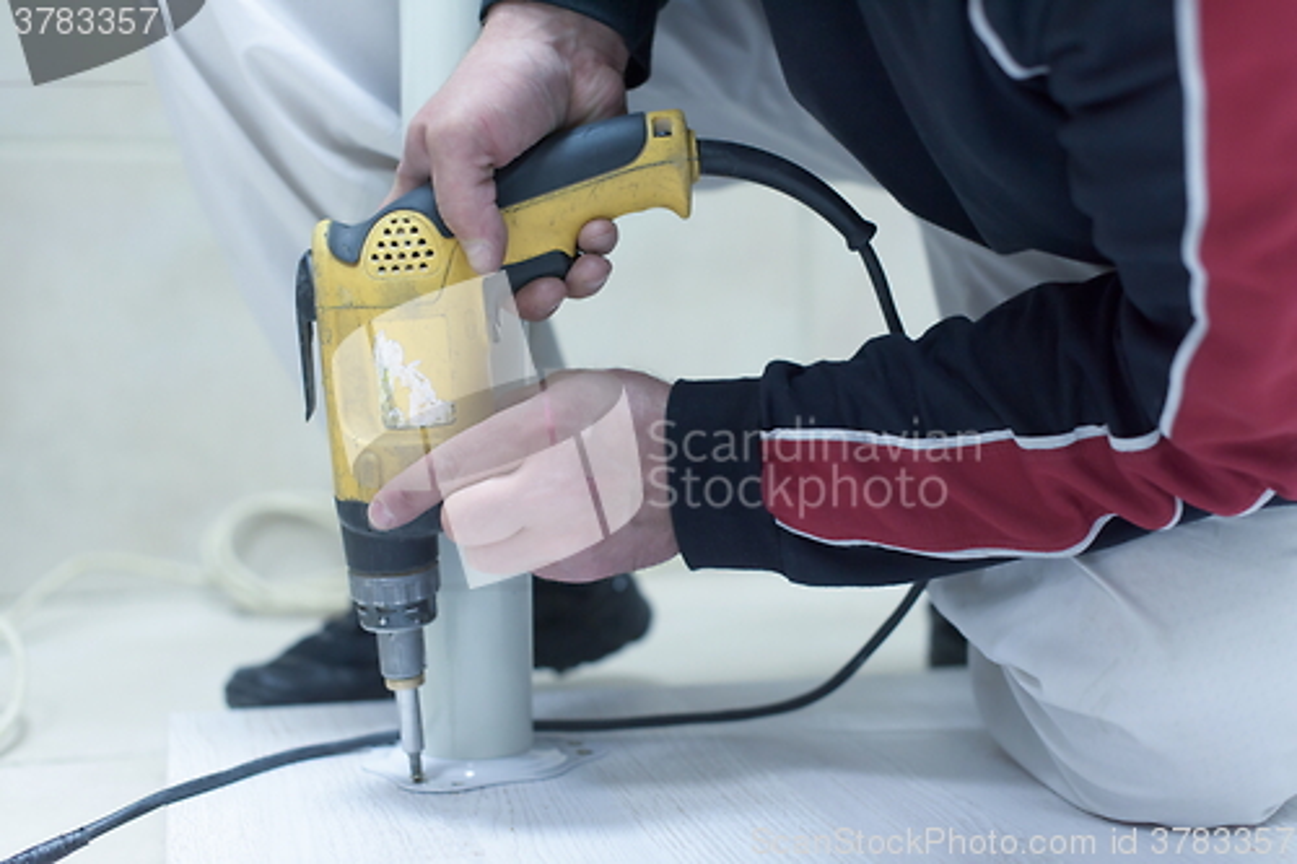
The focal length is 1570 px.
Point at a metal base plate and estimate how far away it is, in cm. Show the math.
Position in the image: (486, 769)
Edges: (369, 771), (603, 753)
Apparent size = √((603 - 369)² + (771 - 753)²) = 235 px
Real size ≈ 12.8 cm
Distance from the camera = focal length × real size / apparent size = 1570 × 12.8 / 235 = 85.5 cm
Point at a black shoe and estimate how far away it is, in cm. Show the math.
Position in the image: (356, 649)
Edges: (226, 691), (647, 608)
Apparent size = √((647 - 226)² + (691 - 608)²) = 429 px
Real size ≈ 28.8 cm
Distance from the camera = focal length × real size / apparent size = 1570 × 28.8 / 429 = 105.4 cm
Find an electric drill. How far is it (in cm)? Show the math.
Position in the image: (447, 346)
Edges: (411, 777), (561, 133)
Apparent size = √((561 - 411)² + (777 - 133)²) = 661 px
Real size ≈ 31.7 cm
Distance from the camera = focal length × real size / apparent size = 1570 × 31.7 / 661 = 75.3 cm
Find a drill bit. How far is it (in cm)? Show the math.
Position in the image: (411, 727)
Edges: (405, 683), (418, 782)
Apparent size = √((418 - 405)² + (782 - 683)²) = 100 px
Real size ≈ 5.2 cm
Distance from the camera = focal length × real size / apparent size = 1570 × 5.2 / 100 = 81.6 cm
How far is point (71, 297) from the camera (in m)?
1.27
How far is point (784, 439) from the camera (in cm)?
76.3
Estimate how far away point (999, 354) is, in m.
0.74
